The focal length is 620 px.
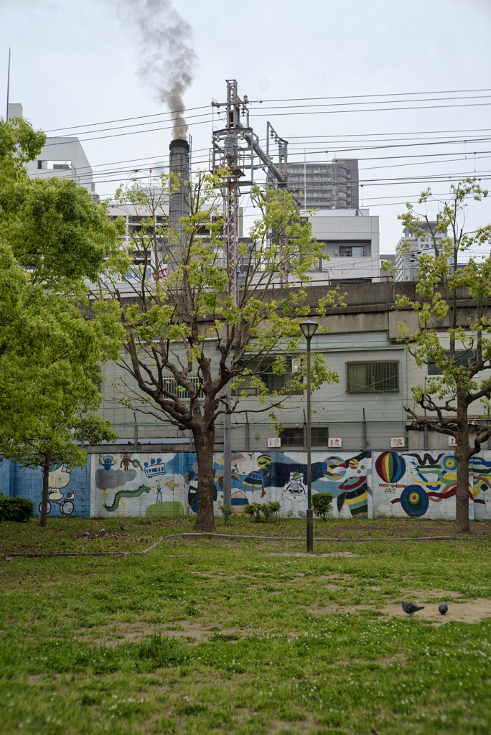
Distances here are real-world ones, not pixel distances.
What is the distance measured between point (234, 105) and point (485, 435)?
676 inches

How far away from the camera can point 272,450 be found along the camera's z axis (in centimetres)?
2616

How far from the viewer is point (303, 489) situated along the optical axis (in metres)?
24.1

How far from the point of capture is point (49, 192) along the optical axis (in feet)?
37.9

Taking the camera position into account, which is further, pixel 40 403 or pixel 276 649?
pixel 40 403

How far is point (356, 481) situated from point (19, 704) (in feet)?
64.9

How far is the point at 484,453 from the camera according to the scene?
74.0ft

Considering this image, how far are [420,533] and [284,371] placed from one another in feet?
21.1

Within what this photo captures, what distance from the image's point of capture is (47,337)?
10.9 meters

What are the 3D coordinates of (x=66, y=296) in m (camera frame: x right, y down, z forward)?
(-3.98, -1.59, 13.68)

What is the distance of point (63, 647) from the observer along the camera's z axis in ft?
23.1

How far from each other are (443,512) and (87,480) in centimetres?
1419

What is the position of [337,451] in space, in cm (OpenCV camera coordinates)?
(359, 331, 2416)

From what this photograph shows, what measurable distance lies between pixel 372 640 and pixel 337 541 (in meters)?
10.5

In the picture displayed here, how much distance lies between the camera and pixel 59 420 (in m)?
16.3

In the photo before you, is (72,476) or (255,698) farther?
(72,476)

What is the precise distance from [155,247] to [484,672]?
637 inches

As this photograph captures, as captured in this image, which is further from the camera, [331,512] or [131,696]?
[331,512]

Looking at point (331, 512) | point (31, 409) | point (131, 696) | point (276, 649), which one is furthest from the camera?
point (331, 512)

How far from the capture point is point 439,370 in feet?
83.0

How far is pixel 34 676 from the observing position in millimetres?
6043

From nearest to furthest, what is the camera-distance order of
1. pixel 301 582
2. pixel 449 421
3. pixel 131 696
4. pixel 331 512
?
pixel 131 696 → pixel 301 582 → pixel 449 421 → pixel 331 512

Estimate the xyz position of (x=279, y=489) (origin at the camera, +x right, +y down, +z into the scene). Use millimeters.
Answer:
(1351, 4821, 24375)
